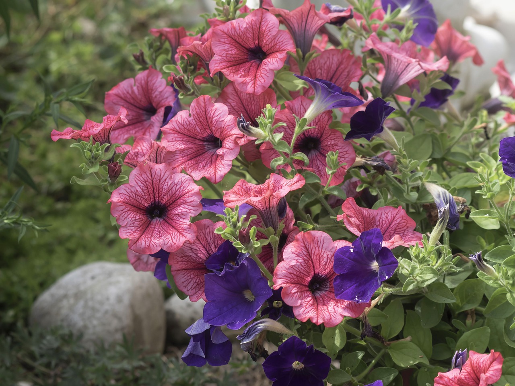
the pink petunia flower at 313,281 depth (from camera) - 54.8 centimeters
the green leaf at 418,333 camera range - 58.5 centimeters
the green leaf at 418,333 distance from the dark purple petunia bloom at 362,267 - 9.9 centimeters
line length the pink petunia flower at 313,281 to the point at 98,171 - 18.1 centimeters
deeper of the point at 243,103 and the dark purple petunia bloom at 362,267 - the point at 243,103
